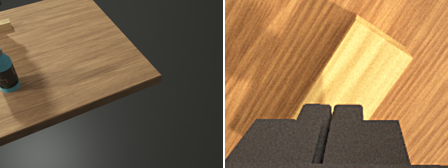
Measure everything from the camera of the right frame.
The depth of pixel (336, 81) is 14 centimetres.
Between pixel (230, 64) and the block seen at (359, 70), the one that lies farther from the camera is pixel (230, 64).
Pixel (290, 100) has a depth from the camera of 17 centimetres.
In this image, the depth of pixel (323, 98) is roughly 14 centimetres.
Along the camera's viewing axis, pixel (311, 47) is 16 centimetres out.
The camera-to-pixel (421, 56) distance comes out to 15 centimetres.
